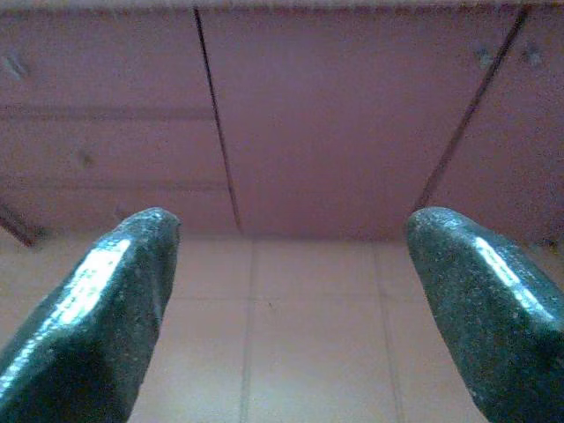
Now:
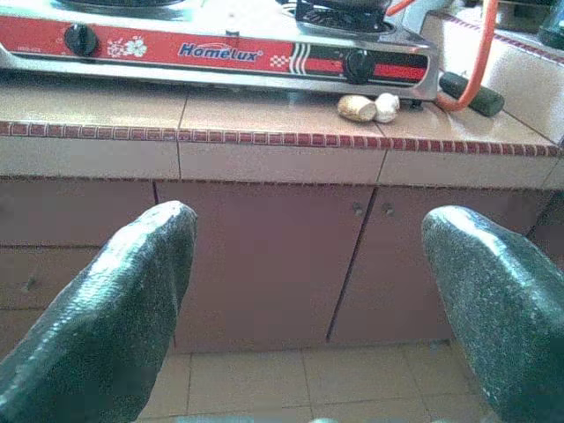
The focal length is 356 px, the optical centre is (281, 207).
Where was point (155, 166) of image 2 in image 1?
out of view
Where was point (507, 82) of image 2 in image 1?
out of view
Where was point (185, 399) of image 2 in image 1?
[251, 279]
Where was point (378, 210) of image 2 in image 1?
[516, 55]
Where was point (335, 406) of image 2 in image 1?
[411, 299]
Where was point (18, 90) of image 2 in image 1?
out of view
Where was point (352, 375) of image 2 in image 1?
hidden
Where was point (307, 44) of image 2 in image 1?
out of view
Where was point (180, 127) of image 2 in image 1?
out of view
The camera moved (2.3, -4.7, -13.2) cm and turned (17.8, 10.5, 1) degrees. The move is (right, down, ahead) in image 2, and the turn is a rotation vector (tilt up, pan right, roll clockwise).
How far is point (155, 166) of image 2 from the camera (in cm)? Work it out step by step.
Match in image 1: out of view, so can't triangulate
Estimated depth ≈ 47.8 cm
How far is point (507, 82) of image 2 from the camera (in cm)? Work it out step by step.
Match in image 1: out of view, so can't triangulate
Estimated depth ≈ 66.0 cm
